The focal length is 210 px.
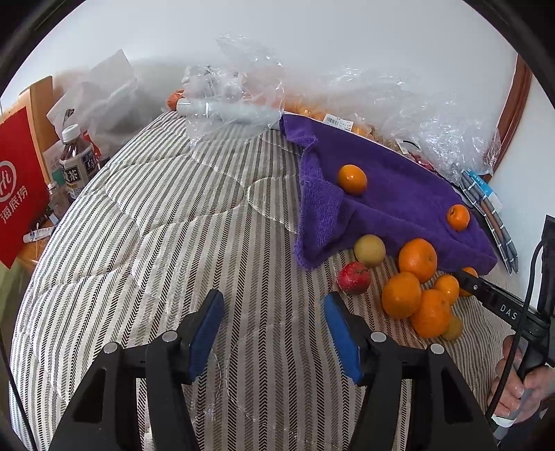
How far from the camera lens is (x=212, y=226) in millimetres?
158

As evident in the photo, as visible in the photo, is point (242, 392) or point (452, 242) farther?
point (452, 242)

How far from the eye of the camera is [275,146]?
27.2 centimetres

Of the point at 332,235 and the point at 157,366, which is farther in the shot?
the point at 332,235

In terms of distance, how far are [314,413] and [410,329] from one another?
0.103 meters

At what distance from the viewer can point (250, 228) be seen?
16.6 centimetres

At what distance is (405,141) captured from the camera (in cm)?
36.6

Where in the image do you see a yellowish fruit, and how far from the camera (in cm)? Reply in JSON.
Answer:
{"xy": [369, 245], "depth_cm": 15.7}

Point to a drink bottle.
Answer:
(75, 163)

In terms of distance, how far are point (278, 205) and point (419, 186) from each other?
289mm

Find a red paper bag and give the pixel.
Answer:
(17, 184)

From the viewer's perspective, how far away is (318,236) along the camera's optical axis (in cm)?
14.6

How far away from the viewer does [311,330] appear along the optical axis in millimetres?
124

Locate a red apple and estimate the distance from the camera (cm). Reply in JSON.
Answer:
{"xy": [354, 278], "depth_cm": 13.8}

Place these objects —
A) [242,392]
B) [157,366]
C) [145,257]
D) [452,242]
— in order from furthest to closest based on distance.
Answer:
1. [452,242]
2. [145,257]
3. [242,392]
4. [157,366]

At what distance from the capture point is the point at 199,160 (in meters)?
0.215

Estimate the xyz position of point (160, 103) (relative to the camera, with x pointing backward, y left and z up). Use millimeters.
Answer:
(-378, 272, 330)

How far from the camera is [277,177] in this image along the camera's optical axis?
0.727ft

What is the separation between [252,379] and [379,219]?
0.482 ft

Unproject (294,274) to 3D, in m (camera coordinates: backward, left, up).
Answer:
(-0.149, -0.014, -0.023)
